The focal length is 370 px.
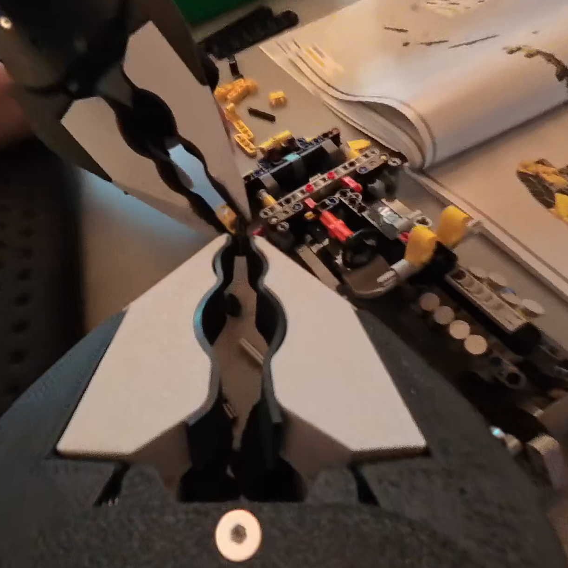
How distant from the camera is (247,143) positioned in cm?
30.6

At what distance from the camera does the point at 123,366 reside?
0.08 meters

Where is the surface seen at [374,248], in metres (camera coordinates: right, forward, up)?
(0.045, 0.197, 0.019)

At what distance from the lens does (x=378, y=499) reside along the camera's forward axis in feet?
0.20

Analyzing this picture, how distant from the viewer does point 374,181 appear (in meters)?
0.25

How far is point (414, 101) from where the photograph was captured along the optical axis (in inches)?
9.72

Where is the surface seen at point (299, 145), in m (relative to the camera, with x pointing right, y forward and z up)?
(0.009, 0.263, 0.098)

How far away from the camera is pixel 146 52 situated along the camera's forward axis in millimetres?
164

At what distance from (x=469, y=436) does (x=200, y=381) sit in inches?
1.98

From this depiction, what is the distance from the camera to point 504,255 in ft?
0.73

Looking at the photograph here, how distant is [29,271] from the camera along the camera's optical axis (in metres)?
0.24

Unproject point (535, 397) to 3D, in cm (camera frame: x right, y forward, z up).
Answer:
(9.9, 16.2, -4.5)

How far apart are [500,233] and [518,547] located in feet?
0.66

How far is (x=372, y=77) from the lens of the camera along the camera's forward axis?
332mm
